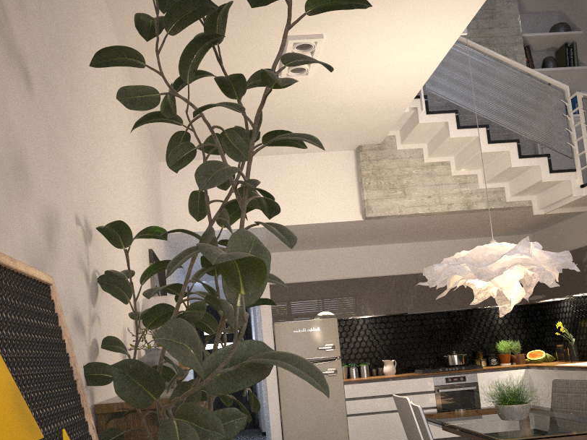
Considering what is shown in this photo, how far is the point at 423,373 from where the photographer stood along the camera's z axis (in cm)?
838

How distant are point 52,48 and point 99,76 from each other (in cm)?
109

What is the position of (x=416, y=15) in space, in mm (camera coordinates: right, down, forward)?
(842, -1405, 4609)

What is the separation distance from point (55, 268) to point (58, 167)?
411 mm

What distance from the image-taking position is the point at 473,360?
8946mm

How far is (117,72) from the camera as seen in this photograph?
429 centimetres

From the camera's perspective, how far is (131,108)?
6.62 feet

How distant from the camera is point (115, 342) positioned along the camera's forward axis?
279 centimetres

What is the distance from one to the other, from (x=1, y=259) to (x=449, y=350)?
828 cm

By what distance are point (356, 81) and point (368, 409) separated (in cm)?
443

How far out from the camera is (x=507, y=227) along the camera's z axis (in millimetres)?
8715

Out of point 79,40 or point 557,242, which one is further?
point 557,242

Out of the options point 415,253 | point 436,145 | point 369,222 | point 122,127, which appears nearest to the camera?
point 122,127

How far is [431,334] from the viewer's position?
902 centimetres

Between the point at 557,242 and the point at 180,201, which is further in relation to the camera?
the point at 557,242

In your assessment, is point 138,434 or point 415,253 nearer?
point 138,434

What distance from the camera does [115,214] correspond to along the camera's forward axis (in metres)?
3.66

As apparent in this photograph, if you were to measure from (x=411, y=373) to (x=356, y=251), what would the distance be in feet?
6.13

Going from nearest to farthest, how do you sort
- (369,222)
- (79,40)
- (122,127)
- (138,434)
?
(138,434), (79,40), (122,127), (369,222)

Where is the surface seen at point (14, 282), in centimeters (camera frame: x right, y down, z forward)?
(-68, 15, 153)

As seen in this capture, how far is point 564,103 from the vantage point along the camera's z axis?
21.9 ft

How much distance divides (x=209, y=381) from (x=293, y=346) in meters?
6.73

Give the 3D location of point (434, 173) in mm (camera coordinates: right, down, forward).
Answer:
(1571, -518, 7328)
